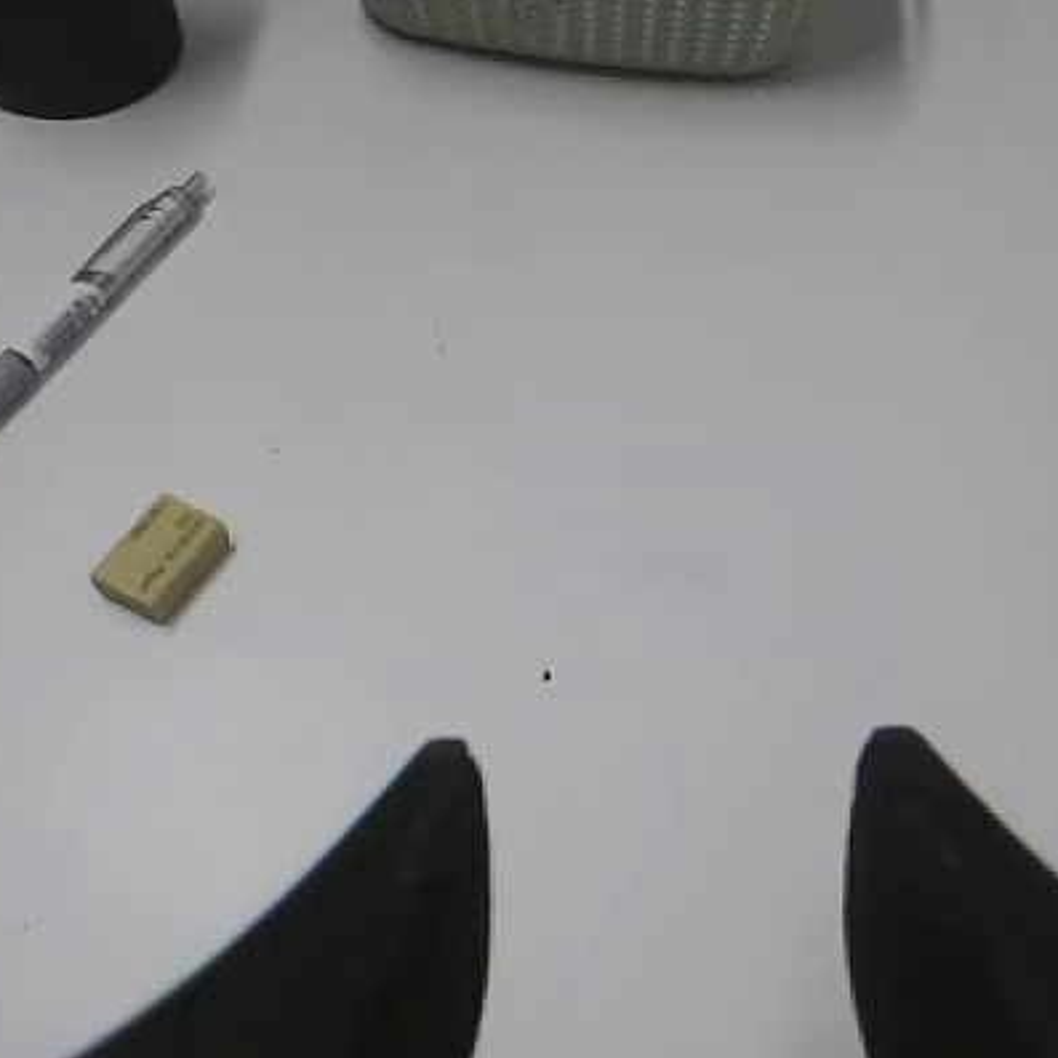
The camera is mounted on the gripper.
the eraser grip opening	24 mm
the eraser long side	34 mm
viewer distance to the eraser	351 mm
